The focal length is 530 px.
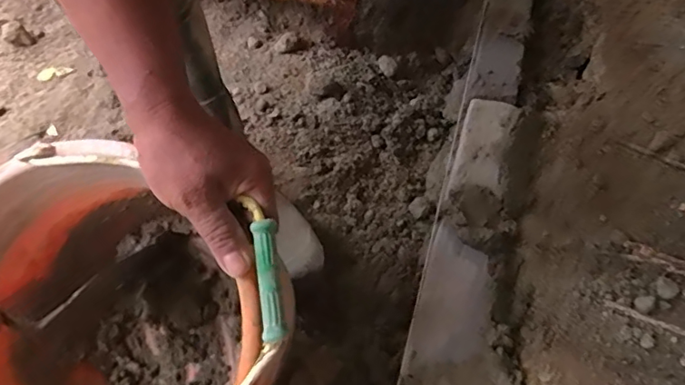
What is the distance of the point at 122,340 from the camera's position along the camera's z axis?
23.33 inches

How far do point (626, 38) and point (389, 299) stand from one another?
0.642m

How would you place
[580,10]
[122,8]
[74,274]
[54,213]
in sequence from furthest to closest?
[580,10] → [74,274] → [54,213] → [122,8]

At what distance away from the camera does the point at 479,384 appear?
0.548m

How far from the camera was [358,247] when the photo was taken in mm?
728

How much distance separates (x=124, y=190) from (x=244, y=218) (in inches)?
7.40

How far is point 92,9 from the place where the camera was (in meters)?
0.324

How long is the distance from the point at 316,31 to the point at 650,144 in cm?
58.2

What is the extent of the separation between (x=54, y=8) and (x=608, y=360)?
1021 millimetres

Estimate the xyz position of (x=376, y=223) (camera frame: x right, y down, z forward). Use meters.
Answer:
(0.049, 0.043, 0.741)

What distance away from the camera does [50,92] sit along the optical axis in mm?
831

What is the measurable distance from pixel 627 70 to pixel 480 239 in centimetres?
44.9

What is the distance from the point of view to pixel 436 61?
3.295 feet

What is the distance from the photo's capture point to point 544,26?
1002mm

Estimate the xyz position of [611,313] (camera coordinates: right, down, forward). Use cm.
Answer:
(30.7, 13.7, 60.2)

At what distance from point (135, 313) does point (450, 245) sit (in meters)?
0.375

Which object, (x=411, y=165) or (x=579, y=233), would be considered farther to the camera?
(x=411, y=165)

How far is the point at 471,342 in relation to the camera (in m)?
0.572

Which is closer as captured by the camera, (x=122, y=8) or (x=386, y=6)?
(x=122, y=8)

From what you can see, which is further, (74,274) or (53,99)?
(53,99)

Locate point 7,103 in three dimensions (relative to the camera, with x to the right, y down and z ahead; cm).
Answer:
(-51.7, -13.9, 82.0)

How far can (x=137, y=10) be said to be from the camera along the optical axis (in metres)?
0.328

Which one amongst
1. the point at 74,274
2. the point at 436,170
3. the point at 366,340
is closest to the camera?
the point at 74,274
